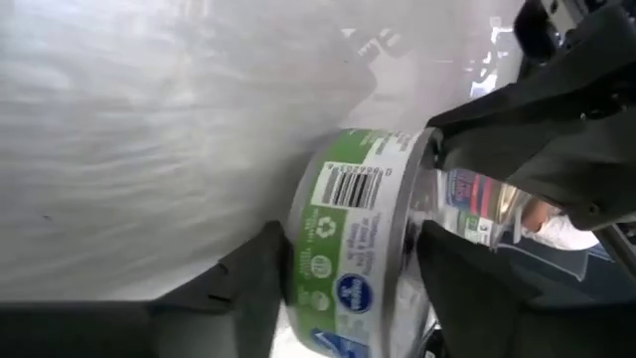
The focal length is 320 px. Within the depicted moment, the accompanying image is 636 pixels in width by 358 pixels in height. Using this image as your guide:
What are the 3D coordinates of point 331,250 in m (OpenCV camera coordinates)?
(0.003, 0.019, 0.092)

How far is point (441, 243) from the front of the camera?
0.283 ft

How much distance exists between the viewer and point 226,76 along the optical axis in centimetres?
8.3

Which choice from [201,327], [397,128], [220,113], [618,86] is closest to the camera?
[201,327]

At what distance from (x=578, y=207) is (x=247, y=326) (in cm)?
14.0

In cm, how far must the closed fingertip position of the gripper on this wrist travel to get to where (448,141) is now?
5.7

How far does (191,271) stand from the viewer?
0.300 ft

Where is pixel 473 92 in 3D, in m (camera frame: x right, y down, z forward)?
(0.119, -0.069, 0.249)

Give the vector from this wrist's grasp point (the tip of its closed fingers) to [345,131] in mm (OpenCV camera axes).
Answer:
(-1, -37, 7)

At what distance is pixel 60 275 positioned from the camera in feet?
0.217

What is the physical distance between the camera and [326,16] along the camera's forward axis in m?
0.104

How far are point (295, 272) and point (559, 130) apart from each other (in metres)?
0.104

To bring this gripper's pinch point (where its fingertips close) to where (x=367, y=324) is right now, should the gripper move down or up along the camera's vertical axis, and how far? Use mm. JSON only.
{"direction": "down", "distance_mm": 21}

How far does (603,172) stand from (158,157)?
152 mm

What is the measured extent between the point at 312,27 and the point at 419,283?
9.4 cm

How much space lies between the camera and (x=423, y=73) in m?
0.172

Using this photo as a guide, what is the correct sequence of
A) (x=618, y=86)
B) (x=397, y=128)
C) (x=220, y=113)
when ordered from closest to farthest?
(x=220, y=113) < (x=618, y=86) < (x=397, y=128)

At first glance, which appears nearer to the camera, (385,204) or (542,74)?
(385,204)

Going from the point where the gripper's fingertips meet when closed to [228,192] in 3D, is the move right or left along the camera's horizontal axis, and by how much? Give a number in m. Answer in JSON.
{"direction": "left", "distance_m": 0.037}

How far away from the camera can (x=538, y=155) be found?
12.0 cm

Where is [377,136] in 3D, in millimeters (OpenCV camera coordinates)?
(19, -15, 109)

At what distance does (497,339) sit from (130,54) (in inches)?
3.68

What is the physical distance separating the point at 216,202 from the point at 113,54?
4.4 cm

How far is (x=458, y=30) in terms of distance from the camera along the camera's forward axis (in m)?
0.193

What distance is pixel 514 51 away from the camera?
0.316m

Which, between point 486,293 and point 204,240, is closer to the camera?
point 486,293

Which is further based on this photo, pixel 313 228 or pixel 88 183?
pixel 313 228
